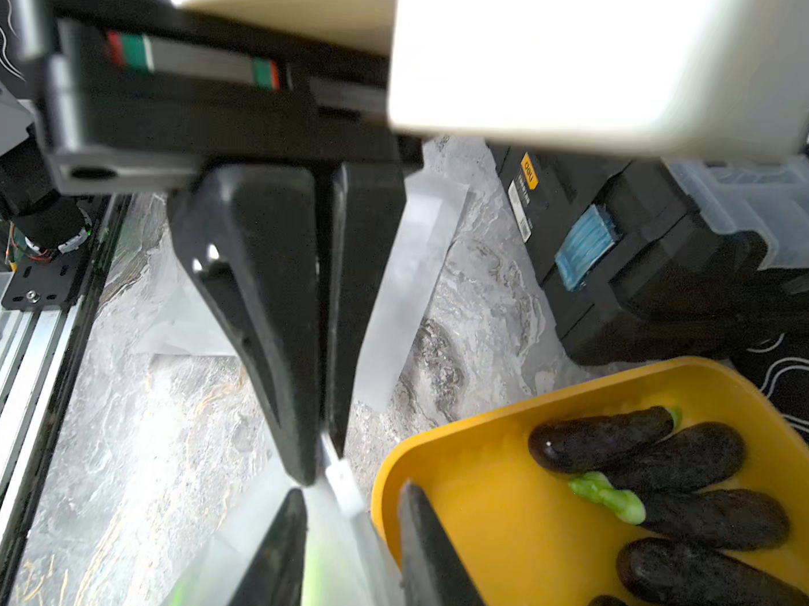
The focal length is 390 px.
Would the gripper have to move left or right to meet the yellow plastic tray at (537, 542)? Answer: Right
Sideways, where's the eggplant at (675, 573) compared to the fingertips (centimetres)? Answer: Right by 23.3 centimetres
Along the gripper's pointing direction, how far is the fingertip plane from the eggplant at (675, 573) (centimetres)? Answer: 10.7 centimetres
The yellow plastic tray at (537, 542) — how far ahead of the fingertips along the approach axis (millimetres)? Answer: 141 millimetres
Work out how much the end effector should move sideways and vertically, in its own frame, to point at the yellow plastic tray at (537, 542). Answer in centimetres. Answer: Right by 15.0 centimetres / down by 23.6 centimetres
